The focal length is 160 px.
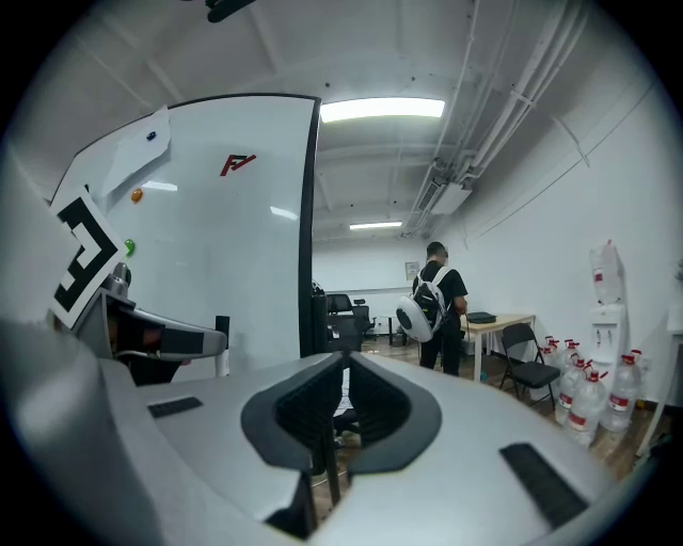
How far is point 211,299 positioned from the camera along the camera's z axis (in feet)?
0.63

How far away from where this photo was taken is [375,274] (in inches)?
190.39

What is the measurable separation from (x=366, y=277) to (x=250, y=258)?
4702mm

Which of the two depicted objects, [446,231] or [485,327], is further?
[446,231]

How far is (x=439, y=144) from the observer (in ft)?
5.20

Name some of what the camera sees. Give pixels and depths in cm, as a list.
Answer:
- held marker [223, 364]: 13.1 cm

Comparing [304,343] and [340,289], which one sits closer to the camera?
[304,343]

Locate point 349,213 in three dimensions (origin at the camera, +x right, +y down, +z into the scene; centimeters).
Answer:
(13.3, -164.1, 425.3)

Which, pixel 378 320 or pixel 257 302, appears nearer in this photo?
pixel 257 302

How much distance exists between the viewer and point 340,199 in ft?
12.13

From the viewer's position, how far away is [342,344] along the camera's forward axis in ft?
4.88

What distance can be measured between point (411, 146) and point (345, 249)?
11.107 feet

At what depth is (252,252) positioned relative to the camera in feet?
0.73

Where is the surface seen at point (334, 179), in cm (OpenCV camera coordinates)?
(-20.6, -192.4, 301.5)

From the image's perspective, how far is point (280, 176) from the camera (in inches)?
10.09

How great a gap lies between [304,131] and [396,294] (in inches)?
189.52

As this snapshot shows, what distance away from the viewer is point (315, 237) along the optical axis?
16.013ft

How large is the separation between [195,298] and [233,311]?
0.06 meters
